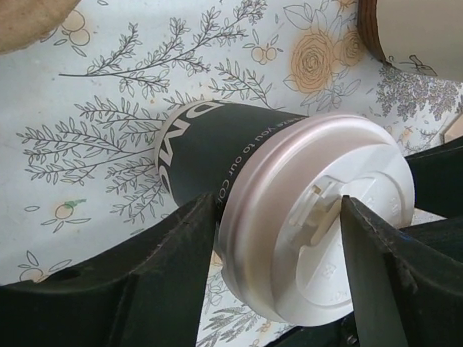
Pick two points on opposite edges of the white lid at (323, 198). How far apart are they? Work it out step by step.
True size ≈ 8.3 cm
Endpoints: (251, 307), (374, 124)
Size in the image = √((374 − 251)² + (307 − 124)²) = 220 px
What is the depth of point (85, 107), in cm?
19.0
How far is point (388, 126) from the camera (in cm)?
35.5
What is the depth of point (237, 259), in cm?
13.5
